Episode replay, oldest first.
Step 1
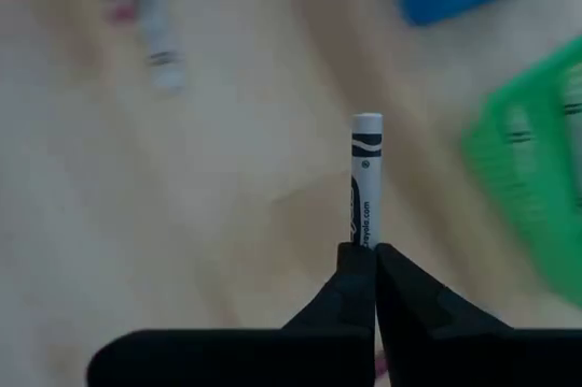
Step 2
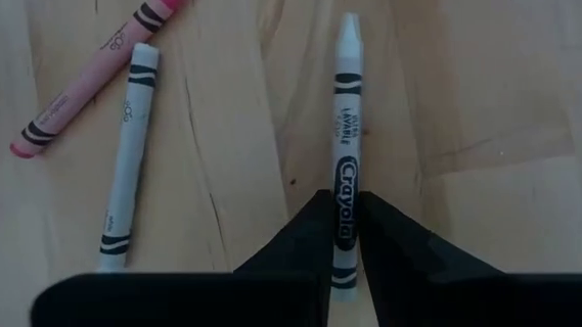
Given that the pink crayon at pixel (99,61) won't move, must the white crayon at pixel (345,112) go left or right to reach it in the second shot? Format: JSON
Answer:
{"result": "left"}
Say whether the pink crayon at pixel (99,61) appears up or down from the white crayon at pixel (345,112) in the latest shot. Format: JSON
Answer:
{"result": "up"}
